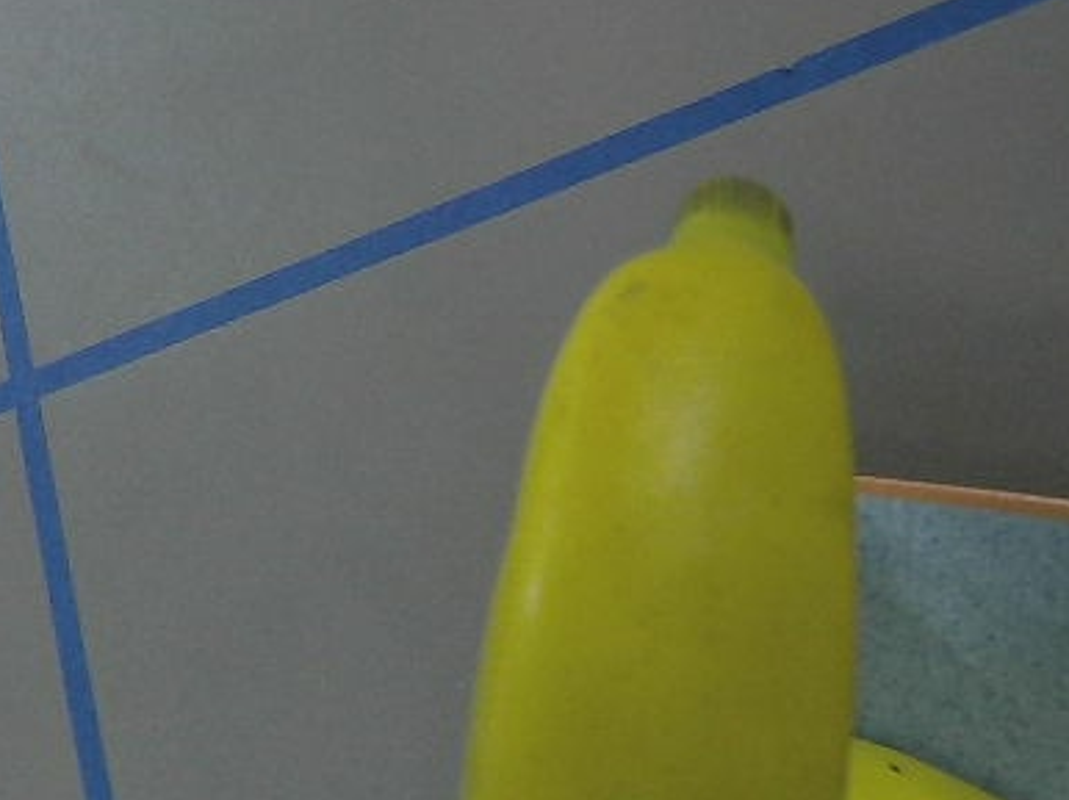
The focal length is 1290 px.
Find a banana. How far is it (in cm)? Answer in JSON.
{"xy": [666, 682], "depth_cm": 11.1}
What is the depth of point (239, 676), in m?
0.39
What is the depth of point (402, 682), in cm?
37.1
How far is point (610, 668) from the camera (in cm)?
11.3
